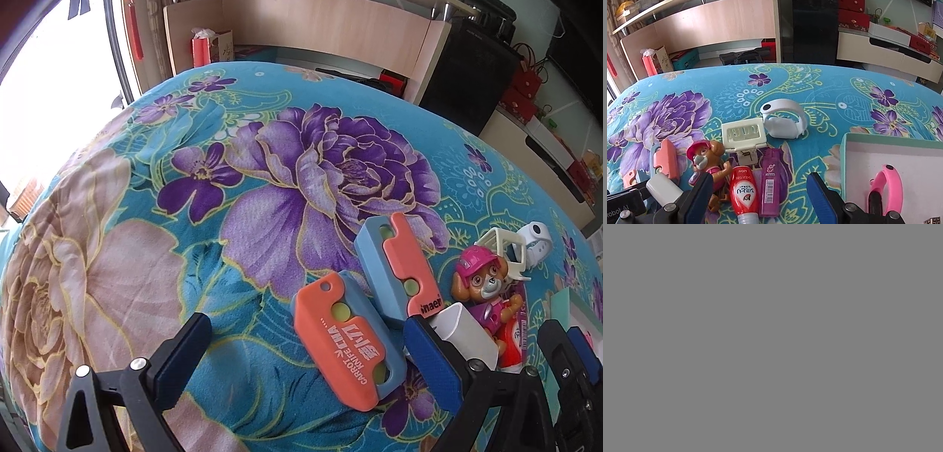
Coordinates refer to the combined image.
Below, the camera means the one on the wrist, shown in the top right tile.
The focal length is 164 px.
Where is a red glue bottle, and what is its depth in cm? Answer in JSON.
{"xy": [744, 195], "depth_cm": 14.6}
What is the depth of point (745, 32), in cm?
117.5
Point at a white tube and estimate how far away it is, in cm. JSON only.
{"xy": [664, 189], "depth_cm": 13.1}
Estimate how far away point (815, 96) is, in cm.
25.2
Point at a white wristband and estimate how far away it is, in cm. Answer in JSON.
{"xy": [783, 119], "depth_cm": 21.6}
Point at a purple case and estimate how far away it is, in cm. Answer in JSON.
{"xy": [771, 183], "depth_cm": 16.1}
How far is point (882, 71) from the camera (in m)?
1.06
